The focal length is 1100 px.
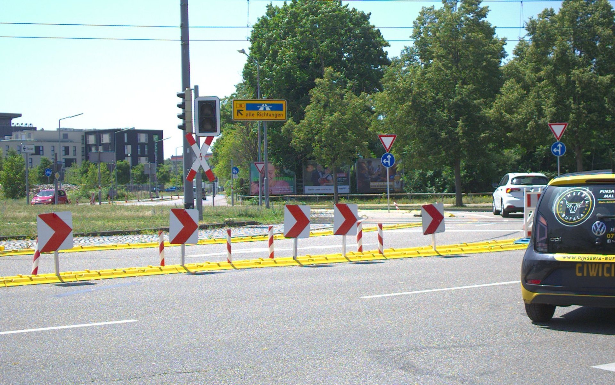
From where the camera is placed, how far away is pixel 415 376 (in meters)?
8.14

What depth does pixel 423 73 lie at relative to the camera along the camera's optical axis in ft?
213

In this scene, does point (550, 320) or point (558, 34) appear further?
point (558, 34)

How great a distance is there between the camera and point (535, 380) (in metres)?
8.04

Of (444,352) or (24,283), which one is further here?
(24,283)

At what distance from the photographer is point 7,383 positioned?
797 centimetres

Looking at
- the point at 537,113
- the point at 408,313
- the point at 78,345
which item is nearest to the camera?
the point at 78,345

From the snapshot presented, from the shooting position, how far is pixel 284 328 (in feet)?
34.2

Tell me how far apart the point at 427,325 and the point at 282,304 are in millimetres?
2066

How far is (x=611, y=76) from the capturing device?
54.6m

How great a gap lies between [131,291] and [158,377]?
555cm

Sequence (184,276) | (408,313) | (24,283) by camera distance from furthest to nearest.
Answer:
(184,276) → (24,283) → (408,313)

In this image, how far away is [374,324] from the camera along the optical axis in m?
10.8

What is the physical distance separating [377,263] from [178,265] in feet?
12.4

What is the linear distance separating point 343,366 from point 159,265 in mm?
8880

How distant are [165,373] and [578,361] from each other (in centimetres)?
327

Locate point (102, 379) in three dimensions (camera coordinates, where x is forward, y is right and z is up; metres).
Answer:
(8.08, -1.49, -1.40)

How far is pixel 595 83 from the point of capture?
55.0m

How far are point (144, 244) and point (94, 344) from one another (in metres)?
11.0

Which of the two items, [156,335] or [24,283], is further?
[24,283]

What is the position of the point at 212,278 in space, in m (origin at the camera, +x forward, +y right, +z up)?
(15.07, -1.28, -1.23)

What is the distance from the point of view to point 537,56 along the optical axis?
60.9 metres

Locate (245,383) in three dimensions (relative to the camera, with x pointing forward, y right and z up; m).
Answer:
(7.87, -0.43, -1.39)
